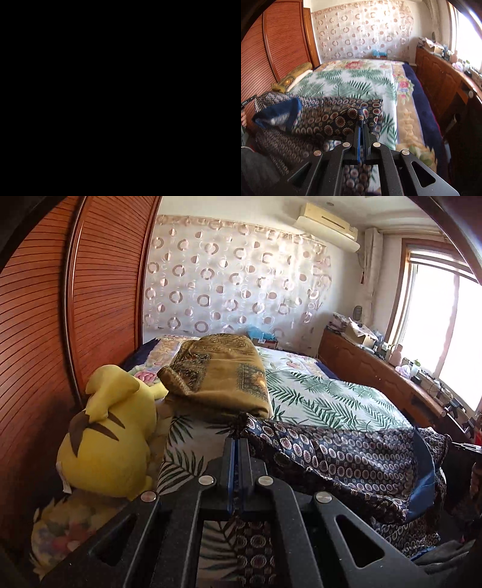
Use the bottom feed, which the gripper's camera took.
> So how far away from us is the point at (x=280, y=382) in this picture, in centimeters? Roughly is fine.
44
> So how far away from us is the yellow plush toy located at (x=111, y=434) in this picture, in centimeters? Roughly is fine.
32
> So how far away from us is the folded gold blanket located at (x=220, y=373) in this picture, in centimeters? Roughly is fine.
31
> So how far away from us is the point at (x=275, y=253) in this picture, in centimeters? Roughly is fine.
154
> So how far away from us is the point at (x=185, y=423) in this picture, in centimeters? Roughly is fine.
27
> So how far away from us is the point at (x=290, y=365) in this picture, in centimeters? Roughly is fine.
130
